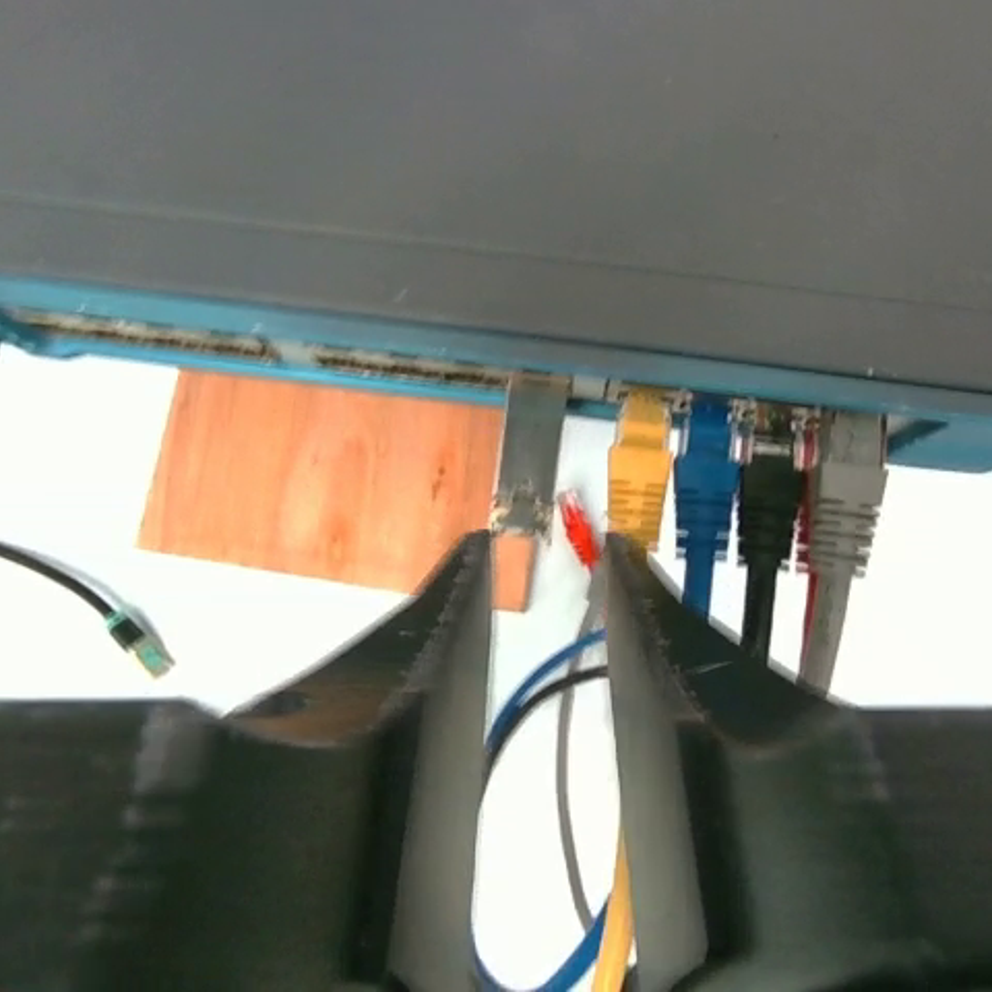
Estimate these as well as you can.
What's the depth to the small silver metal bracket located at [534, 408]?
approx. 177 millimeters
How long is the small silver metal bracket located at [534, 408], measured along its longest visible side?
approx. 35 millimeters
How much is the width of the small silver metal bracket located at [534, 408]?
approx. 12 millimeters
